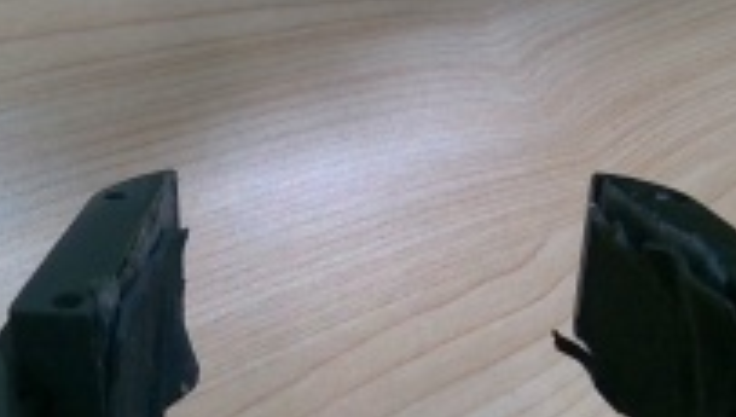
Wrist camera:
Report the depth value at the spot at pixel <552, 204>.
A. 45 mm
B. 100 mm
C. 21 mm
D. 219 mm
D. 219 mm
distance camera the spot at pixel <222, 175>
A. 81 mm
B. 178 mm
B. 178 mm
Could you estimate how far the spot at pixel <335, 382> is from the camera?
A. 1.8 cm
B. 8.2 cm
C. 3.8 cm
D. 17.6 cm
D. 17.6 cm
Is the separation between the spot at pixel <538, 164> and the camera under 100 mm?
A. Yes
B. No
B. No
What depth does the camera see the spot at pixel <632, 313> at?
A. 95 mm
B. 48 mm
A. 95 mm
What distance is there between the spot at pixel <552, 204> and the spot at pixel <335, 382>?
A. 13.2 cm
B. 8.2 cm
B. 8.2 cm
